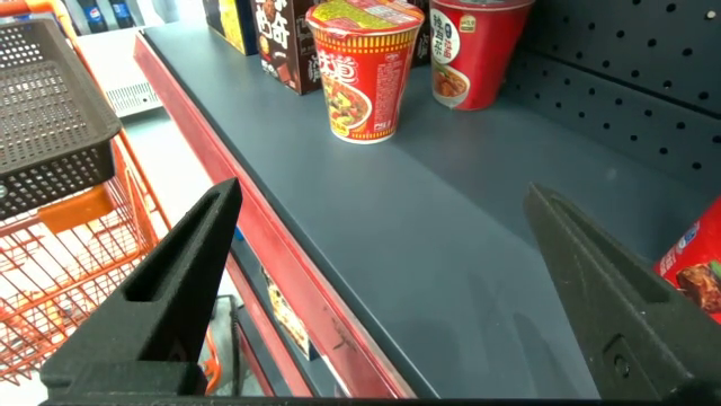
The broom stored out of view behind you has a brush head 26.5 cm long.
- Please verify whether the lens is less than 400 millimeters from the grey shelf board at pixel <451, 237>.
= yes
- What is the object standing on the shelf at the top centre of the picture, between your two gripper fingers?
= It is a red cup of instant noodles.
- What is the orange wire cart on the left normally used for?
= Carrying shopping items
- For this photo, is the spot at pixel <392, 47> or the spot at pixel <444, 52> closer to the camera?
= spot at pixel <392, 47>
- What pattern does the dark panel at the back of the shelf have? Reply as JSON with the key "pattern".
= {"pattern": "rows of small round holes"}
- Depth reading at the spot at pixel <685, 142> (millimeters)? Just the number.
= 312
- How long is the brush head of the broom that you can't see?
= The broom's brush head is 26.5 cm long.
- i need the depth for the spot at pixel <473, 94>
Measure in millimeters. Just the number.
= 390
